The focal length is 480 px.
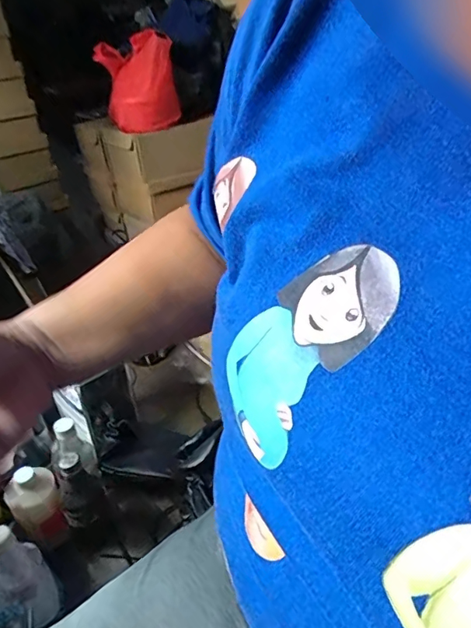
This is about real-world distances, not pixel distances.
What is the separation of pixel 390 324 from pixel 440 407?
32mm

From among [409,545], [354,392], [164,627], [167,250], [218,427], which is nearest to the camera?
[409,545]

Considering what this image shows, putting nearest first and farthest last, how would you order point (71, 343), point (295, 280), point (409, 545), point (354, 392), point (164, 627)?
1. point (409, 545)
2. point (354, 392)
3. point (295, 280)
4. point (164, 627)
5. point (71, 343)

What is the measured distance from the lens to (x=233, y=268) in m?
0.216

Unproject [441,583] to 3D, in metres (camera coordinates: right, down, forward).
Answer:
(0.050, 0.065, 0.116)

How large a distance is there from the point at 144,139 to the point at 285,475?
38.66 inches

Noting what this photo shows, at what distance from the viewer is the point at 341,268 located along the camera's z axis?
0.581ft

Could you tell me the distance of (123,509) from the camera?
2.760ft

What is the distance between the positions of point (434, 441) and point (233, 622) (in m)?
0.218

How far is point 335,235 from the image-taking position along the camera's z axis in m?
0.185

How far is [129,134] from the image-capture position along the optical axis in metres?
1.014

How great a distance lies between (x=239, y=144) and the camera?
0.233 m

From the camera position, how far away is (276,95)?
8.33 inches

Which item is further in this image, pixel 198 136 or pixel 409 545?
pixel 198 136

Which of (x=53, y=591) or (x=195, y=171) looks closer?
(x=53, y=591)

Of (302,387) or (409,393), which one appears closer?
(409,393)

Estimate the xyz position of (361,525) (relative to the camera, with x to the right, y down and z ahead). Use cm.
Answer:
(3.6, 6.1, 13.8)

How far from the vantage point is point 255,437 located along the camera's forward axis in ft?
0.599

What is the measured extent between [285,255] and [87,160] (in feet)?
3.823

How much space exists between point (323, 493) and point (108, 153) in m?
1.112

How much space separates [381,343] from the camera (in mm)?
155

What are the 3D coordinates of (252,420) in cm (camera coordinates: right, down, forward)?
(0.6, 4.0, 18.4)
